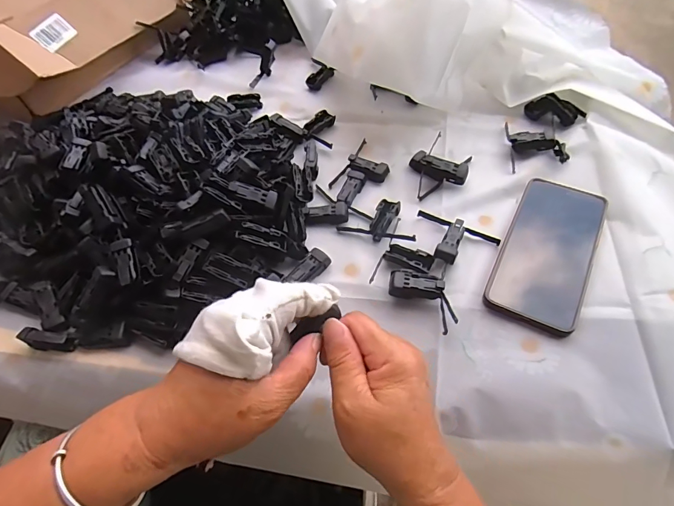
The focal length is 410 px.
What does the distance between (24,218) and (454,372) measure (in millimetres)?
447

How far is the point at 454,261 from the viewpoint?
1.295ft

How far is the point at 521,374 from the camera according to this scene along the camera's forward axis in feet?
1.084

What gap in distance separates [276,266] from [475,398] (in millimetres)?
218

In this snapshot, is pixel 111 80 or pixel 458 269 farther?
pixel 111 80

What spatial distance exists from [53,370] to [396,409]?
322mm

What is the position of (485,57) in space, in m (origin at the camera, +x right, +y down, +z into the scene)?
(0.182, -0.239, 0.497)

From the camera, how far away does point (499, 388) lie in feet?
1.072

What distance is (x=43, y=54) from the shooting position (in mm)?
514

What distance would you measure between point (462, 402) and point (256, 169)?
0.283 m

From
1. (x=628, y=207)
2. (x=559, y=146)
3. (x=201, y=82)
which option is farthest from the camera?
(x=201, y=82)

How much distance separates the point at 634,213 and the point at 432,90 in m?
0.245

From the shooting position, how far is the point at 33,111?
1.777 ft

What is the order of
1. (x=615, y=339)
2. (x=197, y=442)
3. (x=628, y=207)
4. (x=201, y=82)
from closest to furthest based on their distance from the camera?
(x=197, y=442) → (x=615, y=339) → (x=628, y=207) → (x=201, y=82)

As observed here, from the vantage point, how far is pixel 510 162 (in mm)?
457

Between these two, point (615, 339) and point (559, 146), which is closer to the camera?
point (615, 339)

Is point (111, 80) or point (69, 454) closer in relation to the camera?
point (69, 454)

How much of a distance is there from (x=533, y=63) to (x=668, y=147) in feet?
0.620

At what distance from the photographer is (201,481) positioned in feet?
1.454

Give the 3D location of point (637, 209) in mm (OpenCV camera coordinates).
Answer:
(304, -44, 409)

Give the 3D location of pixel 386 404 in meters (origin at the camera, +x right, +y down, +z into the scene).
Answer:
(0.028, 0.087, 0.232)

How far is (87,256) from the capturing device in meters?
0.384

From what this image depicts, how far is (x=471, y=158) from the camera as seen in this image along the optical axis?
468 mm
